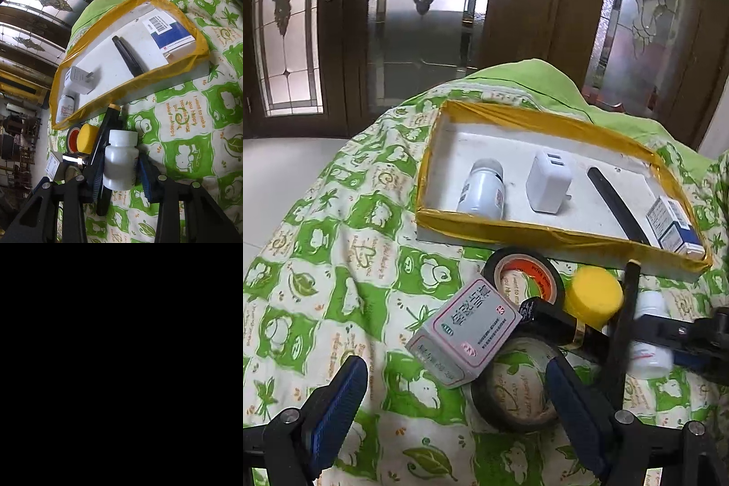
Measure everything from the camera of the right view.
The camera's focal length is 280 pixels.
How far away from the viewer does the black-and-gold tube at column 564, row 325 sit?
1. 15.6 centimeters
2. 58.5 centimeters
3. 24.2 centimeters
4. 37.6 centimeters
1. 15.6 centimeters

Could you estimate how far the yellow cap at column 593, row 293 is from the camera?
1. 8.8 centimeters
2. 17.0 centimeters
2. 17.0 centimeters

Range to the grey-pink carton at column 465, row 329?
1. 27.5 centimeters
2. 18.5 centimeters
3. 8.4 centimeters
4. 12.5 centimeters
4. 12.5 centimeters

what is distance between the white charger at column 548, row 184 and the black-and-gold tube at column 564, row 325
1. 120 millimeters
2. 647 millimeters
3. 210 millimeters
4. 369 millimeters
1. 120 millimeters

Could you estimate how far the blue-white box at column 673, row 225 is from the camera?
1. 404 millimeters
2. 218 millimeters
2. 218 millimeters

